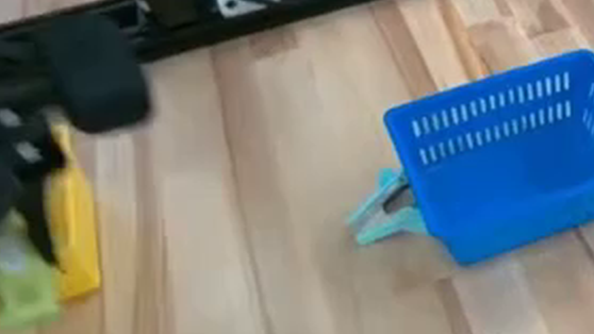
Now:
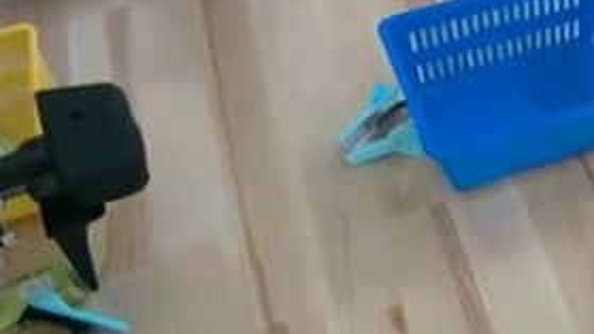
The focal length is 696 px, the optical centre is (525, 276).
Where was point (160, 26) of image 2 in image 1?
[180, 118]
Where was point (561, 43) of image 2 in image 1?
[553, 122]
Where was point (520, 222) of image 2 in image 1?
[521, 295]
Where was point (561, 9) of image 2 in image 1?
[553, 92]
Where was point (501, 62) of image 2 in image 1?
[498, 143]
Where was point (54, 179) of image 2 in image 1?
moved
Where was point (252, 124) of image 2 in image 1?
[267, 208]
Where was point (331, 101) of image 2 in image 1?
[340, 184]
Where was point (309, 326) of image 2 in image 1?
out of view
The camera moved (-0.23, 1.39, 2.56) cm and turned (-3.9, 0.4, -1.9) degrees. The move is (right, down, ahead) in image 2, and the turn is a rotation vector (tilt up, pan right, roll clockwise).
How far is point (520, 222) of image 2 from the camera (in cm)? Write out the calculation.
Match in image 1: (521, 295)
Lens distortion: small
Corrected for the turn = (521, 295) rotated by (3.9, -0.4, 1.9) degrees = (516, 247)
Shift in y = 247 - 222 = 25 px
Pixels from centre = 247 - 276 = -29 px
Depth = (focal length × move down - pixels from centre × move ahead) / shift = (696 × 1.39 - (-29) × 2.56) / 25 = (967.44 - (-74.24)) / 25 = 1041.68 / 25 = 41.7 cm
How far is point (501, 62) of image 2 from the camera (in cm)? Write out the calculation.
Match in image 1: (498, 143)
Lens distortion: small
Corrected for the turn = (498, 143) rotated by (3.9, -0.4, 1.9) degrees = (498, 92)
Shift in y = 92 - 62 = 30 px
Pixels from centre = 92 - 276 = -184 px
Depth = (focal length × move down - pixels from centre × move ahead) / shift = (696 × 1.39 - (-184) × 2.56) / 30 = (967.44 - (-471.04)) / 30 = 1438.48 / 30 = 47.9 cm
